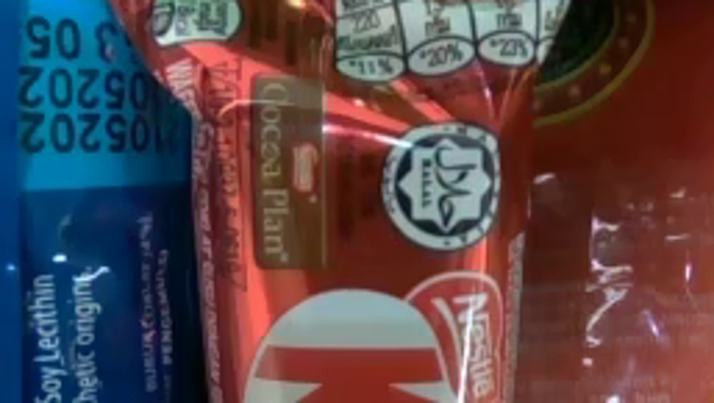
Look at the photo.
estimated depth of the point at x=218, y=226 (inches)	3
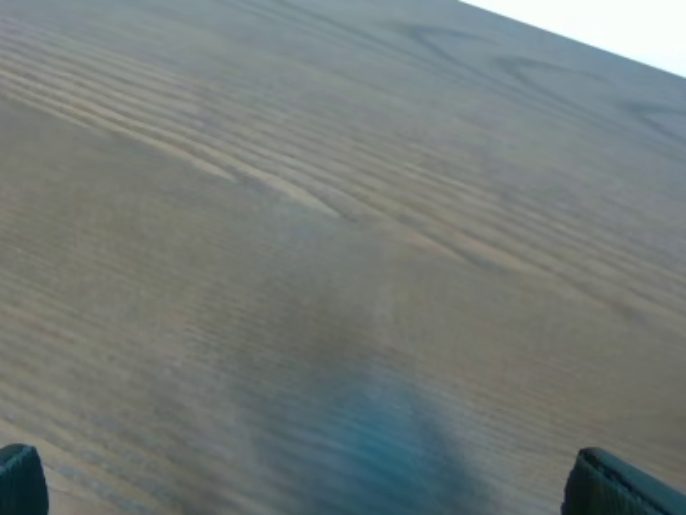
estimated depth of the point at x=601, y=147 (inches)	17
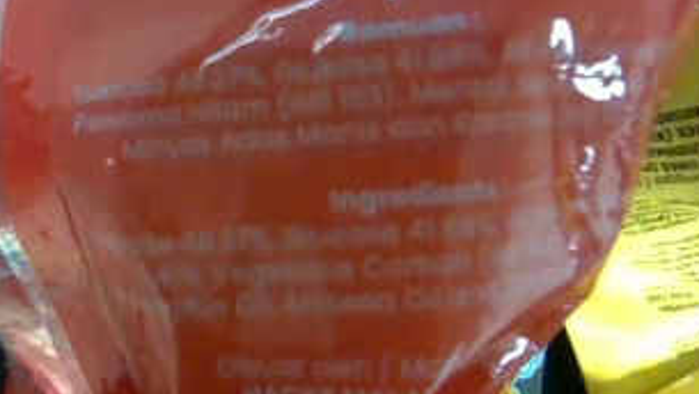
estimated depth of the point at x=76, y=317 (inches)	3
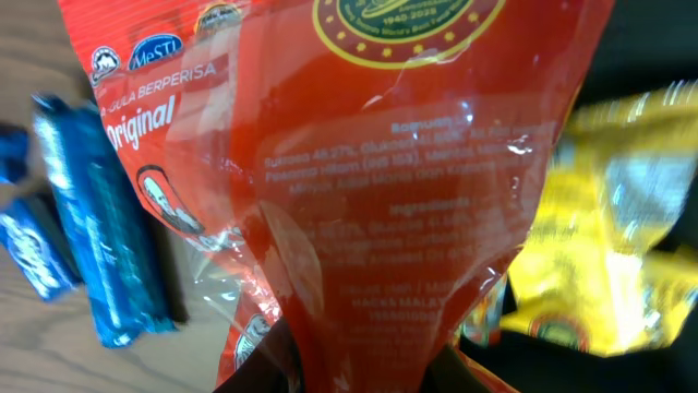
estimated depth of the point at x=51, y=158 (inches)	8
